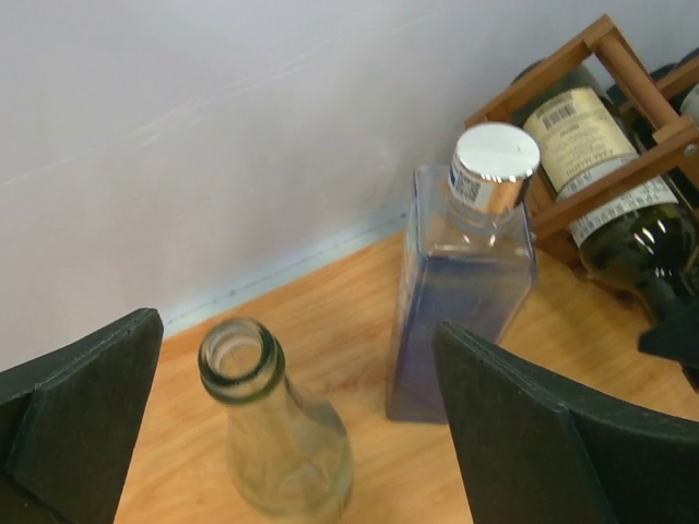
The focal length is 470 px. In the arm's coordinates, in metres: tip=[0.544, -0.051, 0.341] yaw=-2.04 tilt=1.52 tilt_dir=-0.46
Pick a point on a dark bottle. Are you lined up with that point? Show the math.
Dark bottle: pixel (635, 237)
Where the gripper would land if lowered vertically: (336, 462)
Gap right in the image ≈ 0.210 m
Gap up in the image ≈ 0.140 m
Image right, in the arm's axes = (cos(yaw), sin(yaw)) = (cos(-2.04), sin(-2.04)) = (-0.452, -0.892)
Image up, in the arm's axes = (-sin(yaw), cos(yaw)) = (0.892, -0.452)
Move = gap right × image right + gap up × image up = 0.210 × (-0.452, -0.892) + 0.140 × (0.892, -0.452) = (0.030, -0.251) m
Goal = tip + move = (0.544, -0.051) + (0.030, -0.251) = (0.574, -0.302) m
Distance to move = √(0.030² + (-0.251)²) = 0.253 m
Lined up (within 0.02 m)? 0.253 ≥ 0.02, so no
